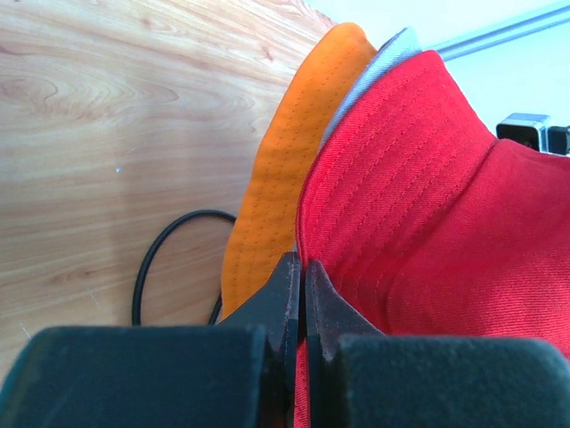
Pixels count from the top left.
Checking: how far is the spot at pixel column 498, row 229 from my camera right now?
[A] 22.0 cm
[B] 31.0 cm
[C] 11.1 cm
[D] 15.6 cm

D

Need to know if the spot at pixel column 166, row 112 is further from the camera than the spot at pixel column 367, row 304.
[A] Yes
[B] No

A

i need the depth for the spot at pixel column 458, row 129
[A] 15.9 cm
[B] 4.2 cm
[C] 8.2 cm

A

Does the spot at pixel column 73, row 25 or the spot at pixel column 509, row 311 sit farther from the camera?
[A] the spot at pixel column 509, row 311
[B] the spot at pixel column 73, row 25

B

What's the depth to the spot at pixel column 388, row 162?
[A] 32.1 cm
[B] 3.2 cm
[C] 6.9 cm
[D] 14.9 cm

D

